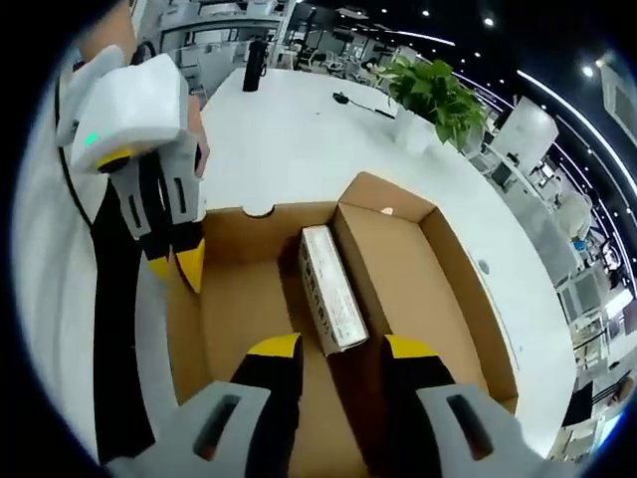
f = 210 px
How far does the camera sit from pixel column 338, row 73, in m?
3.813 meters
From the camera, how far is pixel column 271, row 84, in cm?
75.0 centimeters
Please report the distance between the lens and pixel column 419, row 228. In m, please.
0.285 meters
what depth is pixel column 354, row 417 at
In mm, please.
162 millimeters
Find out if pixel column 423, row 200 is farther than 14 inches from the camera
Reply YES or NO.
NO
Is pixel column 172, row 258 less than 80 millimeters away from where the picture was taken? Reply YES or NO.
NO
